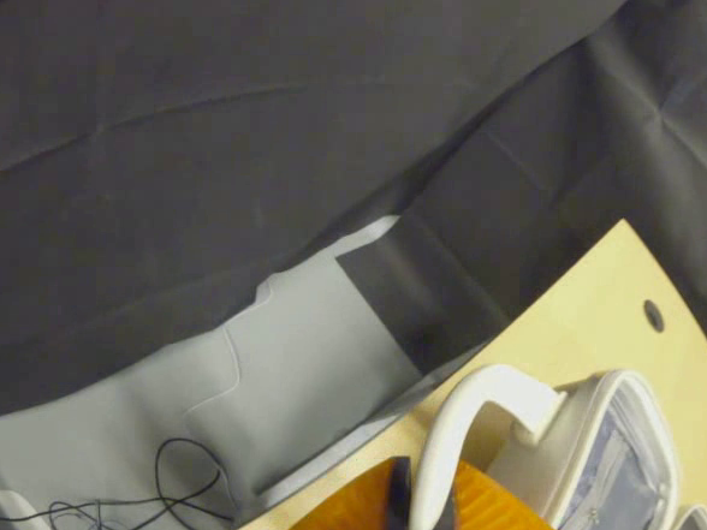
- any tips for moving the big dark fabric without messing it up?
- Pinch it by a loose edge and lift slowly so it doesn't snag or bunch up.
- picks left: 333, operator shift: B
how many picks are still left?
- There are 333 picks left.
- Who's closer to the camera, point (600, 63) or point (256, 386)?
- point (600, 63)
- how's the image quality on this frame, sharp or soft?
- It's a bit soft and grainy, with little fine detail in the dark areas.
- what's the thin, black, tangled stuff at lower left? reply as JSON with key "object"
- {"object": "cable"}
